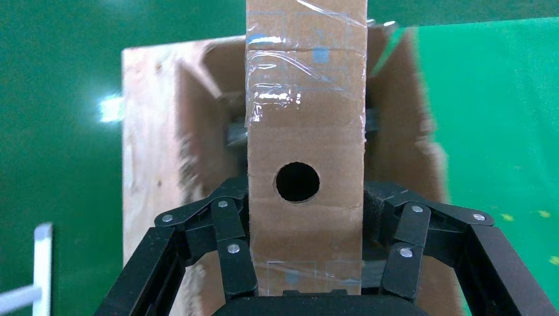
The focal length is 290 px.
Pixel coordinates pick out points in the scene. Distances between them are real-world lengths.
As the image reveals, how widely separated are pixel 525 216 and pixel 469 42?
0.352m

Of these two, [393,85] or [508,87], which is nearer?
[393,85]

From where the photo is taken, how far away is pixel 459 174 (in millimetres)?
537

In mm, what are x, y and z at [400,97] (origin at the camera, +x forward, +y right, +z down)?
(397, 167, -89)

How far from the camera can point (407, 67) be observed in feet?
1.218

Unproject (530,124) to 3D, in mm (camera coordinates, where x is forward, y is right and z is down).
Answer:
(545, 480, -71)

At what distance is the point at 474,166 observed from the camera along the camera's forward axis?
538mm

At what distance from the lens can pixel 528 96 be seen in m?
0.552

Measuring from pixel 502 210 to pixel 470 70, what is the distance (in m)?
0.276

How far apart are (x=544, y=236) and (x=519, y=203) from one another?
0.236ft

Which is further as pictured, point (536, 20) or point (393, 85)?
point (536, 20)

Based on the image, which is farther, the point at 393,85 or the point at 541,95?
the point at 541,95

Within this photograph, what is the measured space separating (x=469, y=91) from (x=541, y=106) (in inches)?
5.48

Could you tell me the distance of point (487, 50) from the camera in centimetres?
56.5

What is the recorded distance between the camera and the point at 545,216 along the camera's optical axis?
1.719 feet

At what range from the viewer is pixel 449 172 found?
21.18 inches

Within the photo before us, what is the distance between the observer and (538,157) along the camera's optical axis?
53.7 centimetres

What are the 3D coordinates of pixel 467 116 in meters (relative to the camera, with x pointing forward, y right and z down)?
(0.550, 0.362, -0.088)

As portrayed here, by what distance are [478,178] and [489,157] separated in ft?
0.152

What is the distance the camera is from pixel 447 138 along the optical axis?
0.547m

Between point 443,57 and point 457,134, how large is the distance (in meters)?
0.157
